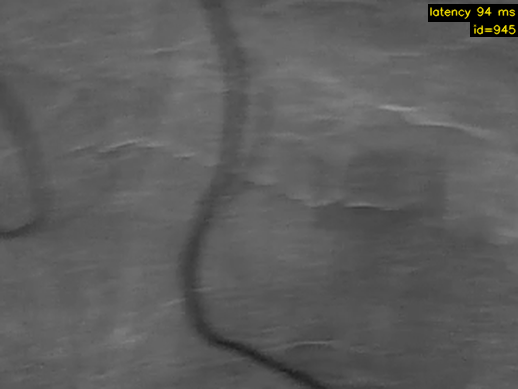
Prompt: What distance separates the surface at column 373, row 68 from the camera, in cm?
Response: 13.3 centimetres

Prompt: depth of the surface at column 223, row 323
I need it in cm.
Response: 13.9 centimetres

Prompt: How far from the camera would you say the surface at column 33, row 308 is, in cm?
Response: 14.7 centimetres

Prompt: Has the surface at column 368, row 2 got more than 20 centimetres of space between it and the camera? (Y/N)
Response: N

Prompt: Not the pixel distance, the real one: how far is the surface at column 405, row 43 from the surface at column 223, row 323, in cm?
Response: 7.3 centimetres

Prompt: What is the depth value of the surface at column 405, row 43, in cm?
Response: 13.2 centimetres

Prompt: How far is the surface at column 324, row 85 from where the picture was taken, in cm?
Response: 13.5 centimetres

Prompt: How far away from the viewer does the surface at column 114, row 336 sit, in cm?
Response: 14.3 centimetres

